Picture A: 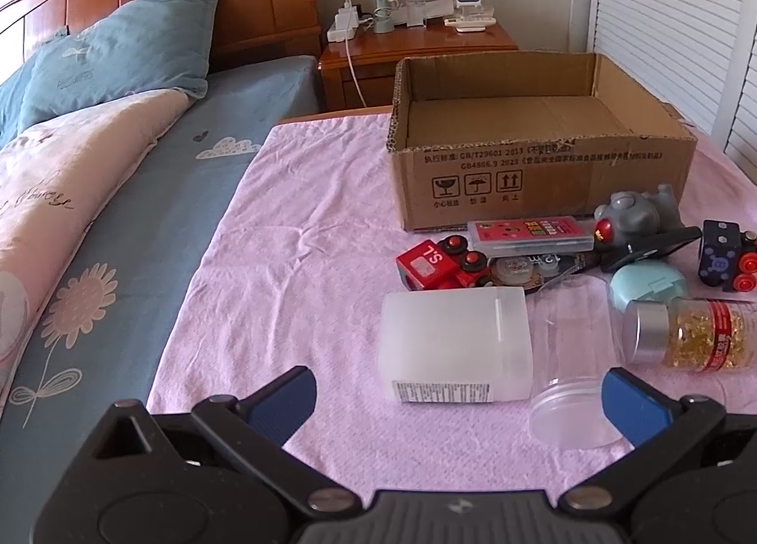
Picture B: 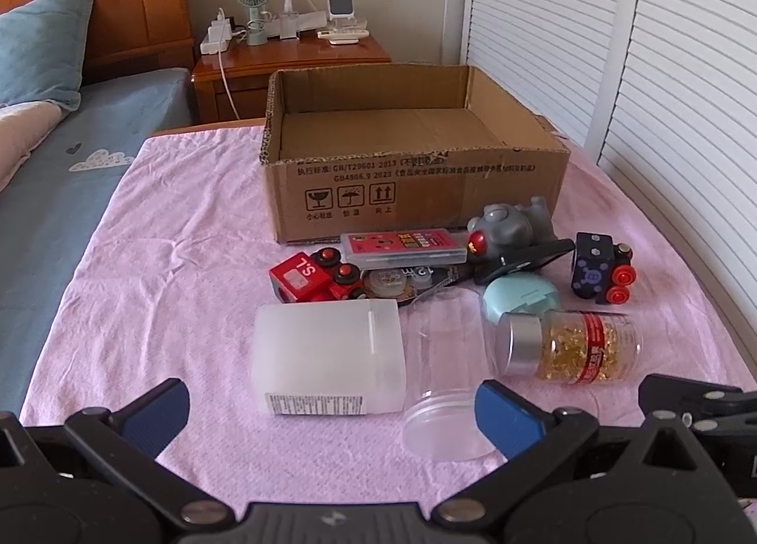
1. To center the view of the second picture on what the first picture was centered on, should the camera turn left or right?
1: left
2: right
1
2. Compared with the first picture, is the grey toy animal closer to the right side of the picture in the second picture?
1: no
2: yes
1
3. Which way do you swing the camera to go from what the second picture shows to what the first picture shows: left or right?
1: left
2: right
1
